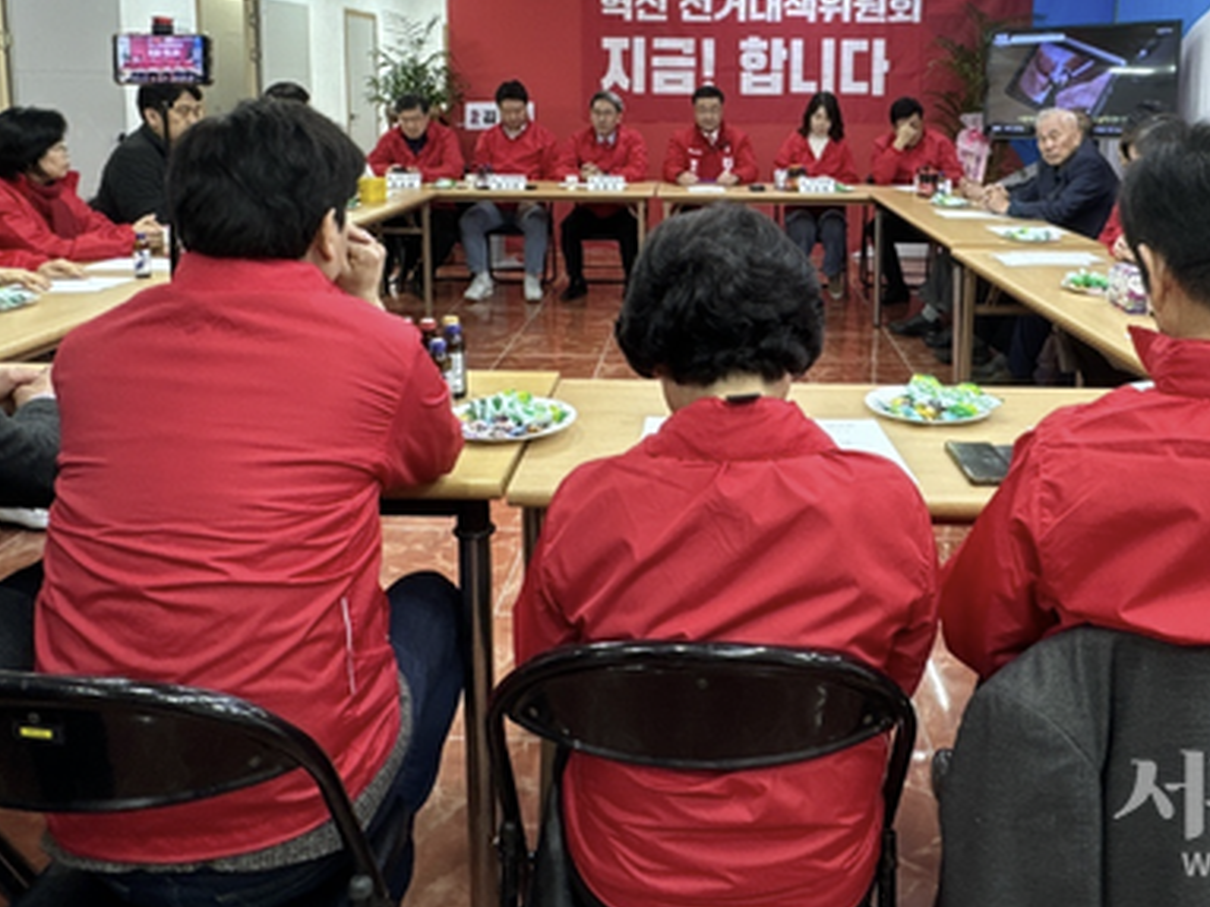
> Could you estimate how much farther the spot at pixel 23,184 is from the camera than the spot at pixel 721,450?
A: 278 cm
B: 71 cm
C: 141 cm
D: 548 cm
A
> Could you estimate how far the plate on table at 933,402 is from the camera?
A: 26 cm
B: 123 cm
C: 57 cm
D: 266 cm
D
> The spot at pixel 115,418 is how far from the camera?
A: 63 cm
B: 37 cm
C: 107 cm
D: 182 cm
D
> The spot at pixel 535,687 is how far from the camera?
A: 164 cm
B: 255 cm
A
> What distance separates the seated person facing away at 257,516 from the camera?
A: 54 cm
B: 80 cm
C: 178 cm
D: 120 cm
C
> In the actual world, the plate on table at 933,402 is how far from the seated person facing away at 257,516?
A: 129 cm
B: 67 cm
A
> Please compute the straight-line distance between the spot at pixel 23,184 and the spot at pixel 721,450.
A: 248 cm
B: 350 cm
B
